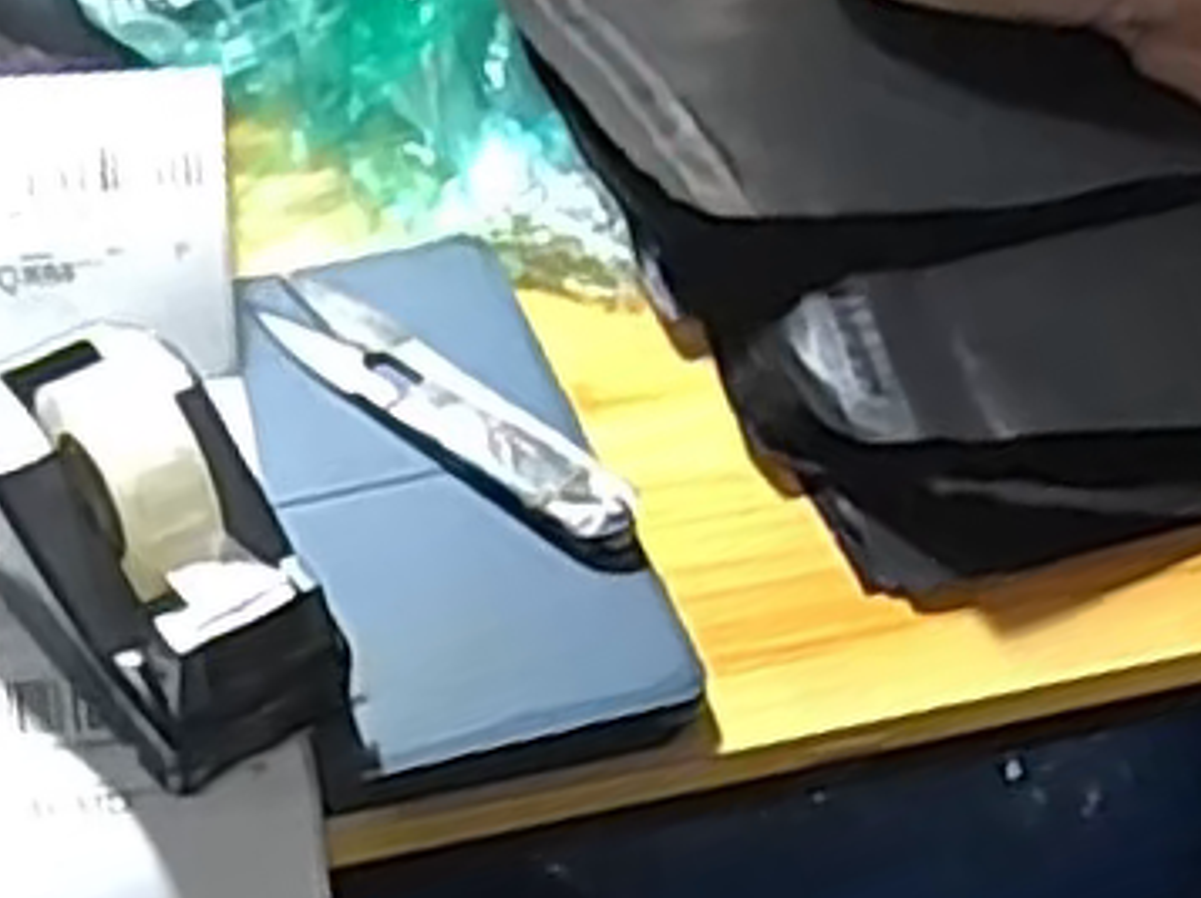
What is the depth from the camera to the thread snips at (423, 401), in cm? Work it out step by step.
Opposite edges: (260, 296), (638, 547)
Physical span parallel to the image plane ≈ 11.5 cm
Span in the image = √((638 − 260)² + (547 − 296)²) = 454 px
Focal length ≈ 1960 px
Distance from the camera = focal length × physical span / span in the image = 1960 × 11.5 / 454 = 49.6 cm
